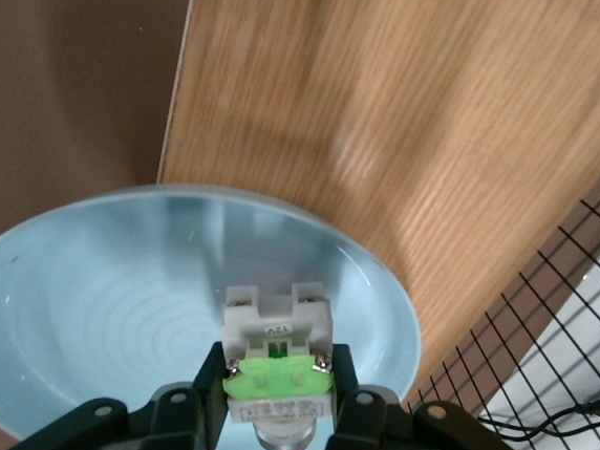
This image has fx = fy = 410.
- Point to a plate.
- (103,307)
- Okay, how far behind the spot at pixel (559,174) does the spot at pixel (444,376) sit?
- 349 millimeters, approximately.
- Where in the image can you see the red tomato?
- I can't find the red tomato in this picture.
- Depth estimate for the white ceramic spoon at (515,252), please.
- I don't see the white ceramic spoon anywhere in the frame.
